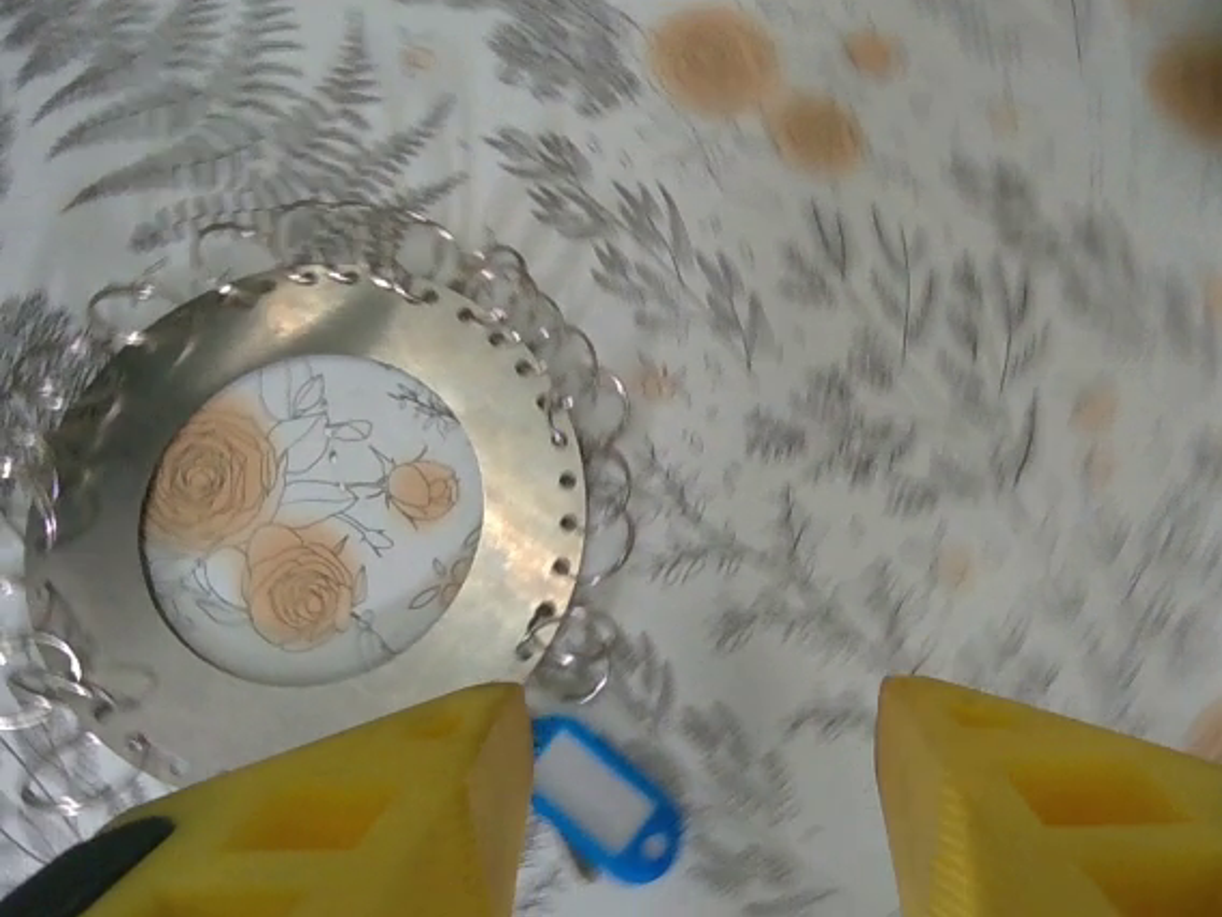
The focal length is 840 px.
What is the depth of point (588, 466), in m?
0.23
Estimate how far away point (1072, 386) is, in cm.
25.1
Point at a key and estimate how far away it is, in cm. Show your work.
Position in the image: (605, 803)
Edge pixels: (562, 840), (630, 760)
Apparent size = √((630 − 562)² + (840 − 760)²) = 105 px
True size ≈ 2.5 cm
Distance from the camera = focal length × true size / apparent size = 840 × 2.5 / 105 = 20.0 cm
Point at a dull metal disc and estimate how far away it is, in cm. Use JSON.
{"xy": [513, 468], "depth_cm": 22.7}
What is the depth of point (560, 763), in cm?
20.8
